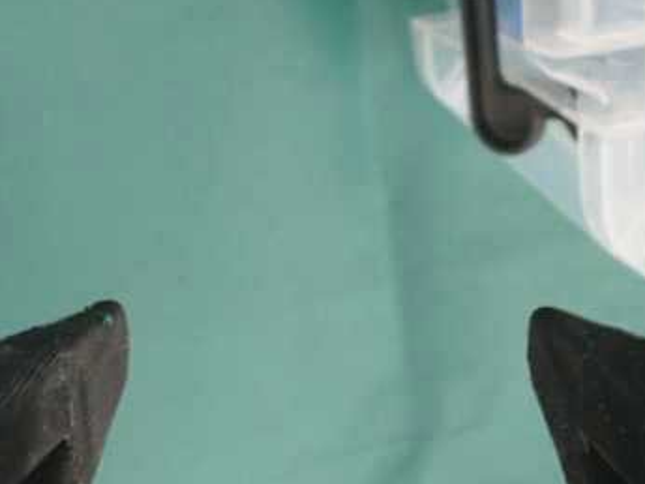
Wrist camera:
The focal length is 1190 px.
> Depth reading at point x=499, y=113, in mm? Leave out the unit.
317
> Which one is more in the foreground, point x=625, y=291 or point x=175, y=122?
point x=175, y=122
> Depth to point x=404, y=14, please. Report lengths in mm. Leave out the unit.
396
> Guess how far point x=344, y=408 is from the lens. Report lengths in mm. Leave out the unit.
446
